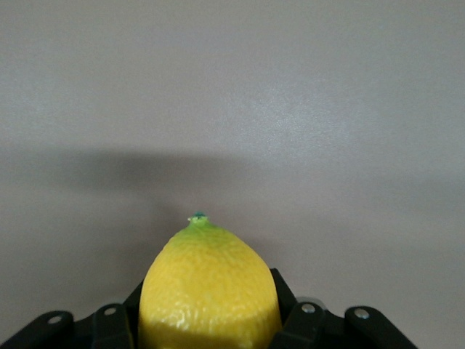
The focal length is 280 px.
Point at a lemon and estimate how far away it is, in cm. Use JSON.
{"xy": [208, 296], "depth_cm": 9.8}
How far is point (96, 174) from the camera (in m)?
0.217
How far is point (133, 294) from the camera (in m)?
0.127
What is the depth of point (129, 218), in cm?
22.1
